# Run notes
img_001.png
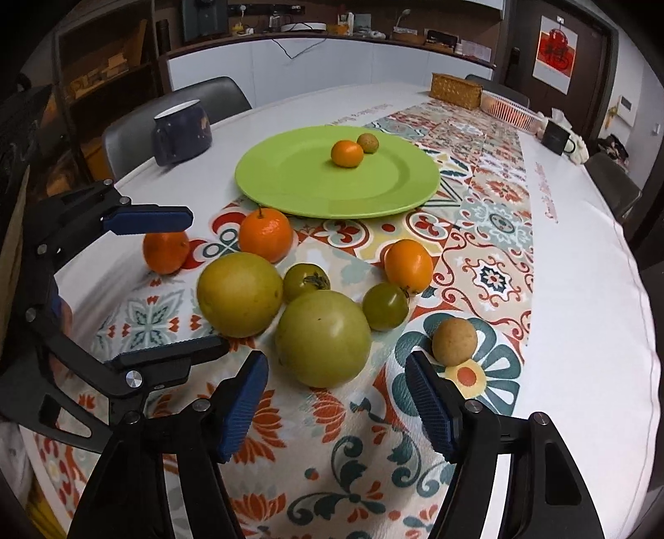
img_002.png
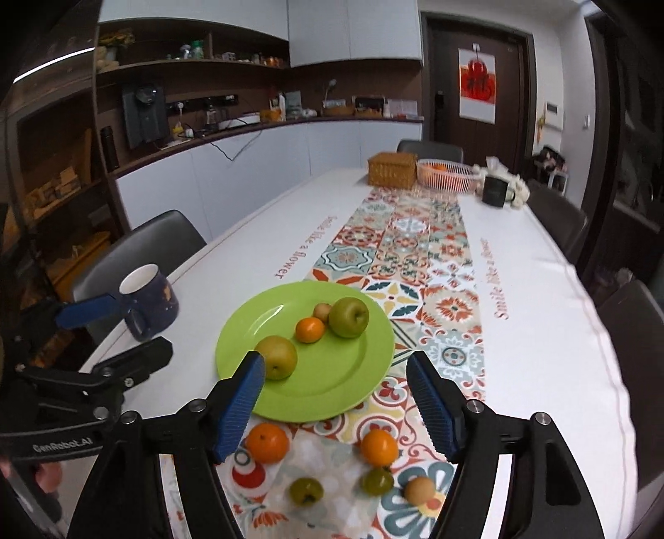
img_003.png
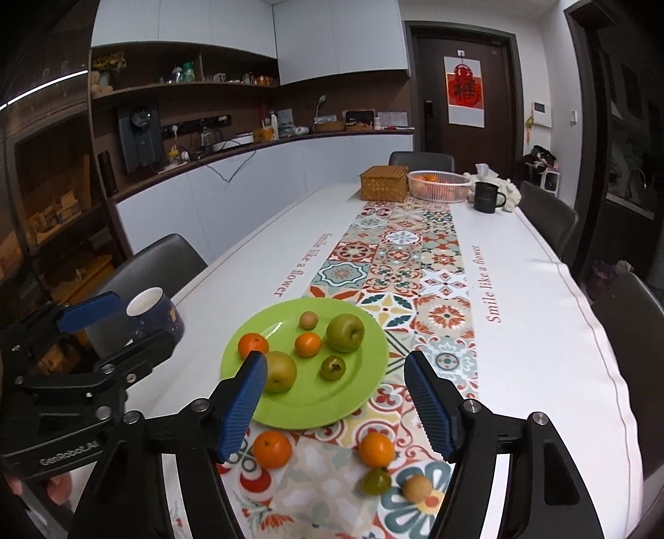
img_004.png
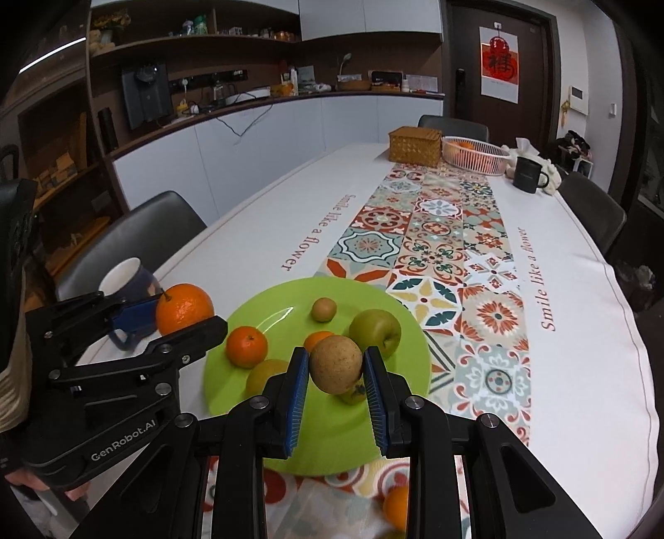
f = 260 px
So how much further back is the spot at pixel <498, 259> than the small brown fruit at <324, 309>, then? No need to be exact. 8 cm
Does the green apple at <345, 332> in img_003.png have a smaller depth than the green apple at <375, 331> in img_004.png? No
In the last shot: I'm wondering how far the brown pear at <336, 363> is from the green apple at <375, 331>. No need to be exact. 12 cm
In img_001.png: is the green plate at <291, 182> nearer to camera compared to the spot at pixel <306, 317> No
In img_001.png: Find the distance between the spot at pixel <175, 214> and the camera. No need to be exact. 13 cm
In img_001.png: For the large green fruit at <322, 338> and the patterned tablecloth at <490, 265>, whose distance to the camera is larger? The patterned tablecloth
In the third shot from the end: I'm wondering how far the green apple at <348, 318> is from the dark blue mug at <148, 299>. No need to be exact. 30 cm
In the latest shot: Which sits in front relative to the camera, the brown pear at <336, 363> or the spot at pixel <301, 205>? The brown pear at <336, 363>
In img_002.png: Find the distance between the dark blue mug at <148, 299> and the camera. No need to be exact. 31 cm
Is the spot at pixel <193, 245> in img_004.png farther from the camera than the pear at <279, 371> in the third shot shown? Yes
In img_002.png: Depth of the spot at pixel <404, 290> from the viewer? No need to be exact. 40 cm
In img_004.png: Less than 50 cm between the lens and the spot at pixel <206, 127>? No
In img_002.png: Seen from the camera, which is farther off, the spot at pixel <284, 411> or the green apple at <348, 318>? The green apple at <348, 318>
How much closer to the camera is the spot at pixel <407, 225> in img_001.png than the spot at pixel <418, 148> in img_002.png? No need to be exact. 96 cm
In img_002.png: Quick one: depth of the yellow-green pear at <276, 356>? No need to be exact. 26 cm
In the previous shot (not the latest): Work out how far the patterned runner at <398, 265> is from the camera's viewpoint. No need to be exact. 52 cm
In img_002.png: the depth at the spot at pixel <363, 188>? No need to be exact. 85 cm
